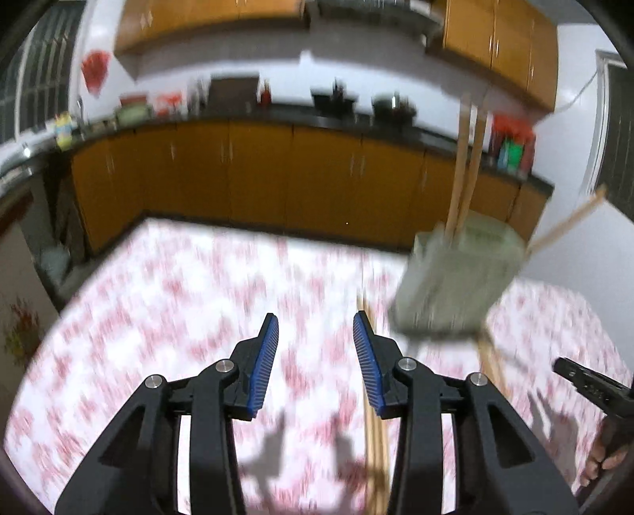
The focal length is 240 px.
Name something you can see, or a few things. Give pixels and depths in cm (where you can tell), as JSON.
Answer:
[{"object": "dark countertop", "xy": [277, 113]}, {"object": "red-and-white patterned tablecloth", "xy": [198, 297], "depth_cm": 28.1}, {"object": "pale green holder", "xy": [460, 285], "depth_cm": 22.0}, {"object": "cupboards", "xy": [258, 174], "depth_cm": 136.3}]

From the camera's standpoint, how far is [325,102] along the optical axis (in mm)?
1272

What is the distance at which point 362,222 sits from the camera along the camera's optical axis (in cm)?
149.4

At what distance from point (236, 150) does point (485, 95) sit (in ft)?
6.576

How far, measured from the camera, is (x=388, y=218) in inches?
57.53

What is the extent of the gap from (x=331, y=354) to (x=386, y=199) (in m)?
1.296

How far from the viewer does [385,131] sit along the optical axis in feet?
3.987

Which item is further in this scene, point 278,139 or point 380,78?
point 380,78

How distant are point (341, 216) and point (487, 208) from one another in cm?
101.2

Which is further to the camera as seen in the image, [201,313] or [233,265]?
[233,265]

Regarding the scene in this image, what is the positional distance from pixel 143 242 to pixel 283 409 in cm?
35.4

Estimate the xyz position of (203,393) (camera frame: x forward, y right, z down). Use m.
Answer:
(0.062, -0.035, 0.042)

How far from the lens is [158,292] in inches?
10.74

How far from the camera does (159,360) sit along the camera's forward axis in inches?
7.86

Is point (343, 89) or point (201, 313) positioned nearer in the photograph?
point (201, 313)

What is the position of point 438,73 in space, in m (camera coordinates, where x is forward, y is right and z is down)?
(1.312, 0.942, -1.428)

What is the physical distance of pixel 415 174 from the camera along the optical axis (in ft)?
4.221

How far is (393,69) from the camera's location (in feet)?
4.456
